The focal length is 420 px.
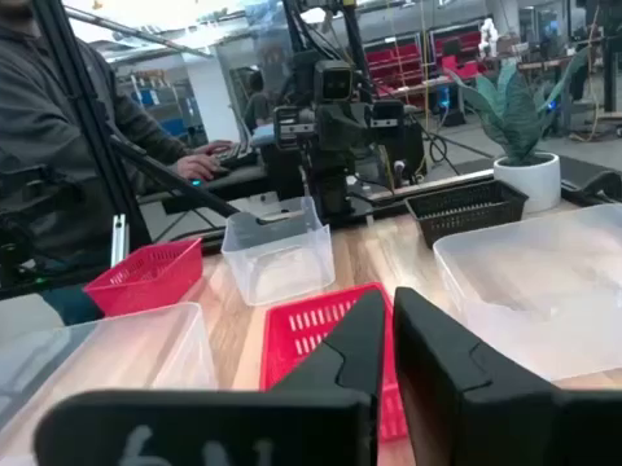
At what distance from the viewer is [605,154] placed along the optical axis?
3.371 metres

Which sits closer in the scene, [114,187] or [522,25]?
[114,187]

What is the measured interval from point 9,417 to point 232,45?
3.908 meters

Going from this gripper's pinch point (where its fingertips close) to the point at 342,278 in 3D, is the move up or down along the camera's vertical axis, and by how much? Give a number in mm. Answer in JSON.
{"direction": "down", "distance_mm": 41}

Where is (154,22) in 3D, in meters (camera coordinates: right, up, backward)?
(-1.340, 1.822, -3.766)

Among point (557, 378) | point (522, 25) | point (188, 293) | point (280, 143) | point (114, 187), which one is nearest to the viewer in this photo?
point (557, 378)

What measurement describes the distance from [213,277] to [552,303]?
0.491 metres

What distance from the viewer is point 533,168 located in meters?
0.624

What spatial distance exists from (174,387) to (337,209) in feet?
1.445

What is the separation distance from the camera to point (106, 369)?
483 mm

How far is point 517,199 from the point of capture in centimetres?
57.1

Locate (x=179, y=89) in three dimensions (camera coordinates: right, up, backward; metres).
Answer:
(-1.195, 1.314, -3.985)

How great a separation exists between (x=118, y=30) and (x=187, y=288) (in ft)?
12.625

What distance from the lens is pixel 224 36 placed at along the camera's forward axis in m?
3.832

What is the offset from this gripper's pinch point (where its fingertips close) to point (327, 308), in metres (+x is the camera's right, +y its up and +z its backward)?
(-0.003, -0.056, -0.309)

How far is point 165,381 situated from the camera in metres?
0.427

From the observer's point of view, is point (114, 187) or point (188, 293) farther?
point (114, 187)

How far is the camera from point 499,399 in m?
0.053

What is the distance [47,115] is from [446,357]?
2.918 feet

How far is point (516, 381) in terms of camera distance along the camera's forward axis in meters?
0.058

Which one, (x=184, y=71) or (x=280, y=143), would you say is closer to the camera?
(x=280, y=143)

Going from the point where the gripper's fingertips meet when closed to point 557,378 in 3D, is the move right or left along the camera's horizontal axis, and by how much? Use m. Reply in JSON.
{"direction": "right", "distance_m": 0.172}

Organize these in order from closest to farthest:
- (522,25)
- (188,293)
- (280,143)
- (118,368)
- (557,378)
(557,378) < (118,368) < (280,143) < (188,293) < (522,25)

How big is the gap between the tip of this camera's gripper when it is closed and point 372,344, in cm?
3.6

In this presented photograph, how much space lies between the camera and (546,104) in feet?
2.019

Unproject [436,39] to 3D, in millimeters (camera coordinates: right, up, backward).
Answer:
(1104, 1704, -3618)

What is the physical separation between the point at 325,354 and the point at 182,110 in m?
4.306
